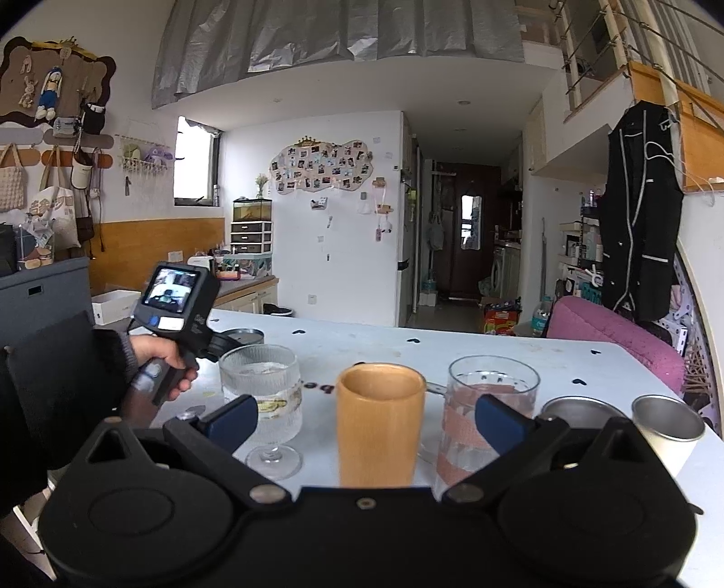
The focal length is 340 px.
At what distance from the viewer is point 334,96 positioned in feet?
6.716

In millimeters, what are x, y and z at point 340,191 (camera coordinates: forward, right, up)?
(2605, -242, 999)

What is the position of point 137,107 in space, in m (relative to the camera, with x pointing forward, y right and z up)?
(1.604, -1.637, 1.456)

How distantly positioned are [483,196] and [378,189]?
229.6cm

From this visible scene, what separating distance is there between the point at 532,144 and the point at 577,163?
0.628 meters

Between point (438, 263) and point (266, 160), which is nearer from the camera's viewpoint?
point (266, 160)

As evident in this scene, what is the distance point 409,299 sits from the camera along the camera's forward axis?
334.1 centimetres

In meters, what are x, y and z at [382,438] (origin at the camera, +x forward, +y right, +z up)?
(0.234, 0.009, -0.090)

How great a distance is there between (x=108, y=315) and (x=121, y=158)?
1.122 m

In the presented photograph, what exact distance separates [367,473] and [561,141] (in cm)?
188.4

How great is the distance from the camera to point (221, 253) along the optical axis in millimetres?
2755

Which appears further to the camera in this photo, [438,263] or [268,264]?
[438,263]

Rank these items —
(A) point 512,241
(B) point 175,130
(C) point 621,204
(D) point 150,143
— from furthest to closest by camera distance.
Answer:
(A) point 512,241 → (B) point 175,130 → (D) point 150,143 → (C) point 621,204

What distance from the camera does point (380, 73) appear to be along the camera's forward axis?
5.404ft

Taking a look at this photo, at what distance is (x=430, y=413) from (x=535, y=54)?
189.0cm

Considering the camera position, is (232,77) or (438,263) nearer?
(232,77)

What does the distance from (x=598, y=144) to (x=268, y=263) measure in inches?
101.82

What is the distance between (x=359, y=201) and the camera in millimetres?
2594

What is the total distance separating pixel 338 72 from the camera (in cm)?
163.8

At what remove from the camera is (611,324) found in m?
0.782

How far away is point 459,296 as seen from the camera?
4.557 metres

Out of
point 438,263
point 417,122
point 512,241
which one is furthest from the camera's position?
point 438,263

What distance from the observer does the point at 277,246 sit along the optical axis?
111.27 inches
